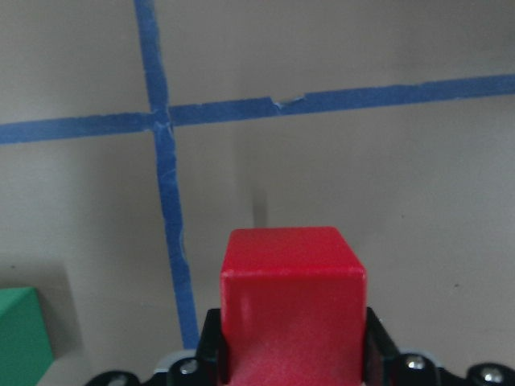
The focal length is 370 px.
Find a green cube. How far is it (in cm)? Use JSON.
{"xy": [26, 351], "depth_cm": 18.9}
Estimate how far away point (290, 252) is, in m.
0.148
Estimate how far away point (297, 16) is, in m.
0.174
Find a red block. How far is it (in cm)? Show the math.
Pixel: (294, 281)
Opposite edges: (221, 306), (364, 306)
Size in the image = 364 - 221 = 143 px
Actual size ~ 5.1 cm
Depth = focal length * actual size / size in the image = 370 * 5.1 / 143 = 13.2 cm
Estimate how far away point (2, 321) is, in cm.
17.4
